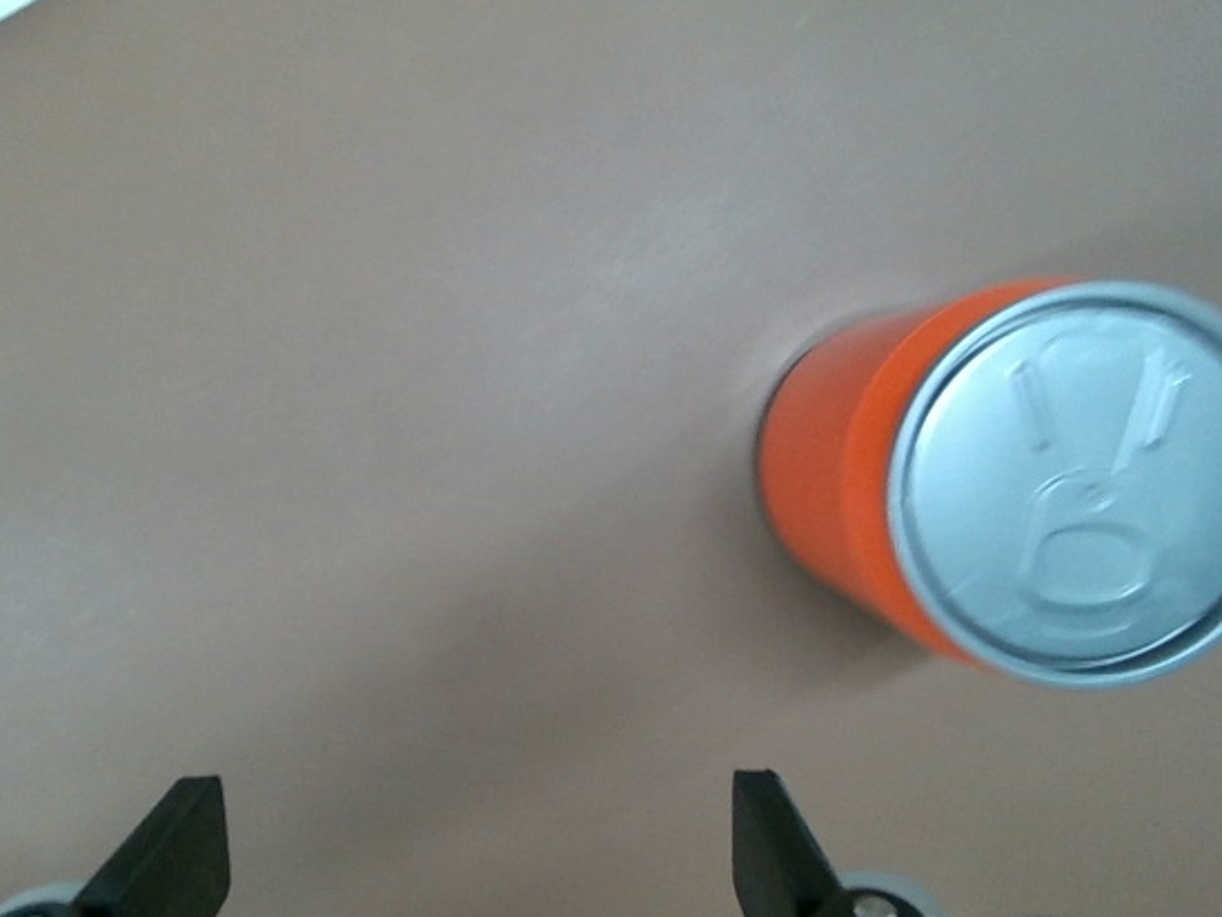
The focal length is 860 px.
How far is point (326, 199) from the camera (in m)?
0.544
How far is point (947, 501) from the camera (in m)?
0.351
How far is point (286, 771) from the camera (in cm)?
58.0
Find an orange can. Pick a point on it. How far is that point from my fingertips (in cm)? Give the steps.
Where the fingertips would meet: at (480, 786), depth ≈ 16.4 cm
Orange can: at (1004, 464), depth ≈ 34.8 cm
Ahead = object depth - fingertip depth = 34.8 - 16.4 = 18.4 cm
Right of the fingertips ≈ 20.1 cm
Down from the fingertips ≈ -6.3 cm
Straight-line distance = √(ahead² + right² + down²) = √(18.4² + 20.1² + (-6.3)²) = 28.0 cm
